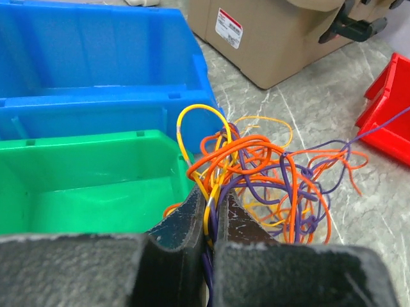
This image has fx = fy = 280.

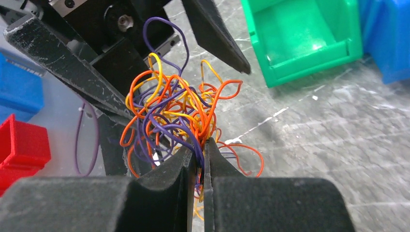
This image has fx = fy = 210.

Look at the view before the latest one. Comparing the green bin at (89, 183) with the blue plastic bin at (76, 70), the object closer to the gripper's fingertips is the green bin.
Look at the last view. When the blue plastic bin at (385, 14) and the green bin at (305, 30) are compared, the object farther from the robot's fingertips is the green bin.
